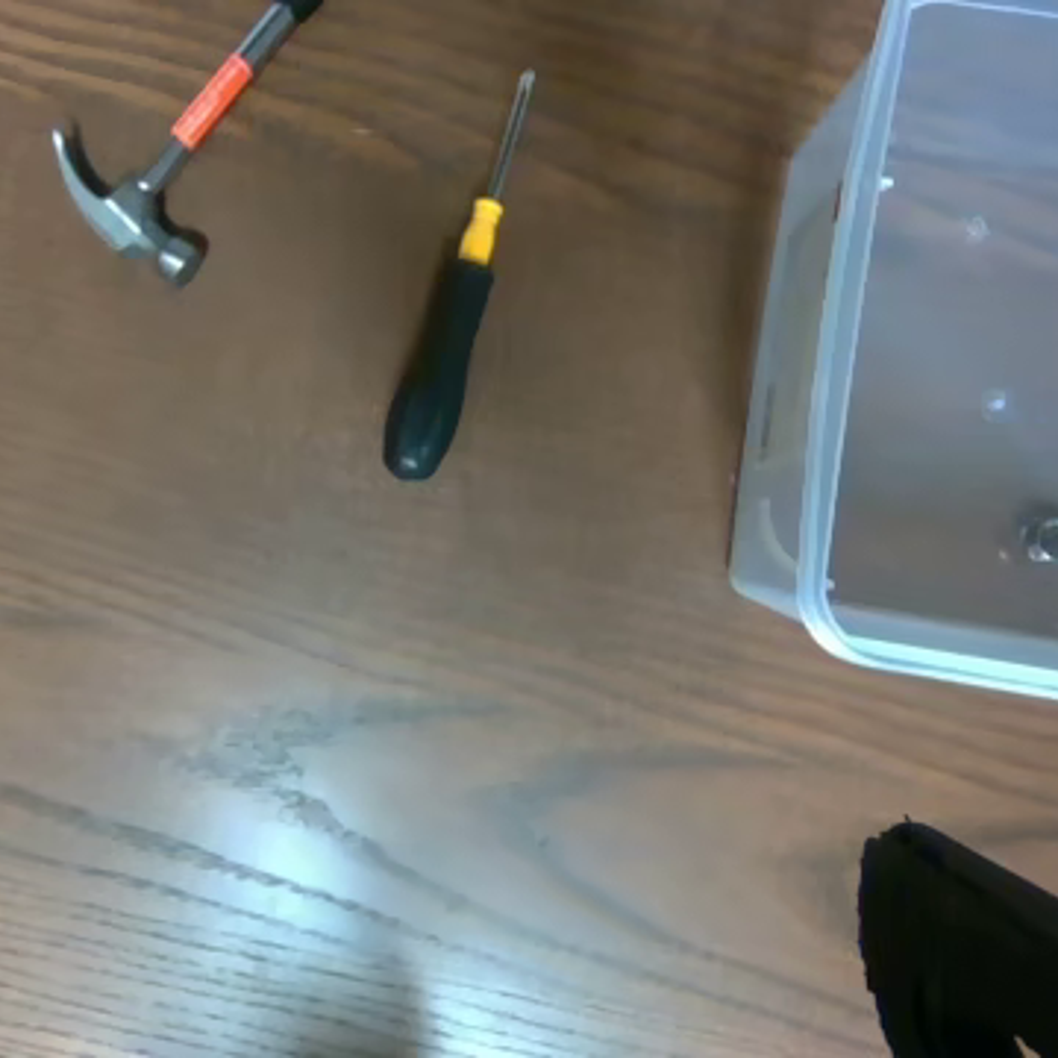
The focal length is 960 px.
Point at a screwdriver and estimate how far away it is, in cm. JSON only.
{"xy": [430, 401], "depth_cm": 32.7}
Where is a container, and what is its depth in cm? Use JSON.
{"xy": [1050, 327], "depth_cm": 33.3}
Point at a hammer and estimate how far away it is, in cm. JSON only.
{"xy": [121, 210], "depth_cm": 33.3}
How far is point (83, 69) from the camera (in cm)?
34.0
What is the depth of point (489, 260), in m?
0.329
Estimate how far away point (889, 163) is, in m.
0.334
